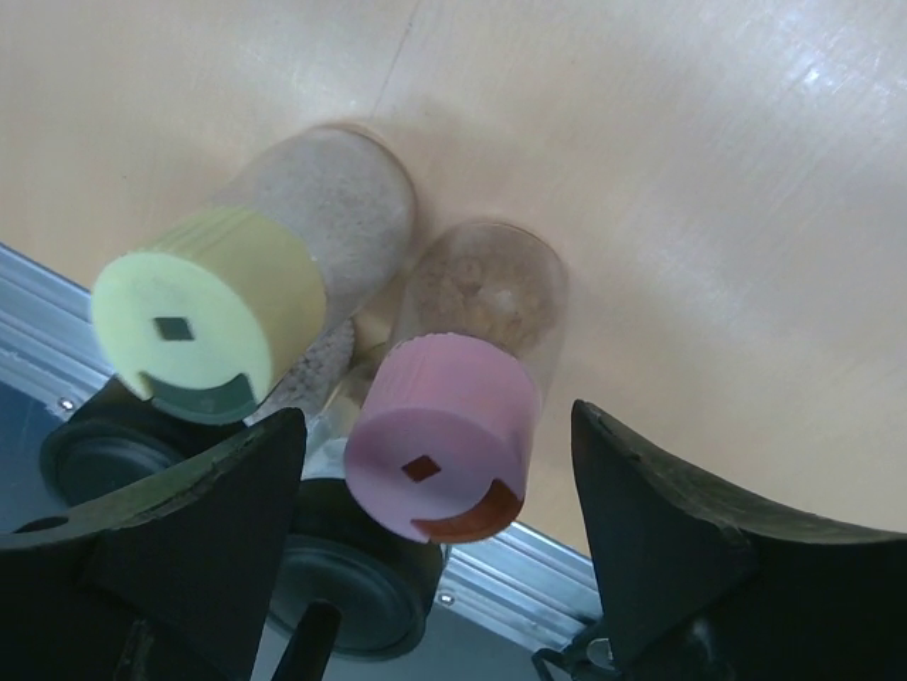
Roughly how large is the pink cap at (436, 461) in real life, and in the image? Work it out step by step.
Actual size ≈ 5.5 cm
Edge pixels: (423, 541), (459, 334)
Size in the image = sqrt((459 - 423)^2 + (541 - 334)^2) = 210 px
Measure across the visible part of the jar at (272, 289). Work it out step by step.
Actual size ≈ 4.4 cm
Edge pixels: (210, 202), (311, 343)
Size in the image = sqrt((311 - 210)^2 + (343 - 202)^2) = 173 px
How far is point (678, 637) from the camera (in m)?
0.077
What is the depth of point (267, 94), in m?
0.202
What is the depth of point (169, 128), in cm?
21.6
